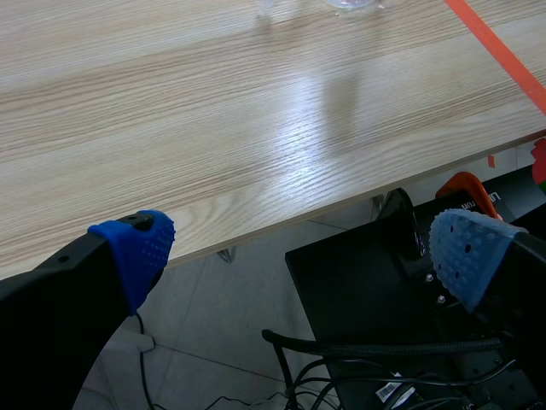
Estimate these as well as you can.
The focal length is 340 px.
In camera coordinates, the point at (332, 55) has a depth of 12 in.
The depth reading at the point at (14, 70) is 12 in.
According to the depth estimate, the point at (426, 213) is 18 in from the camera.
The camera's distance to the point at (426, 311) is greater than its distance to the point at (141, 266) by 13 in.
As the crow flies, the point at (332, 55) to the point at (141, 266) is 11 in.
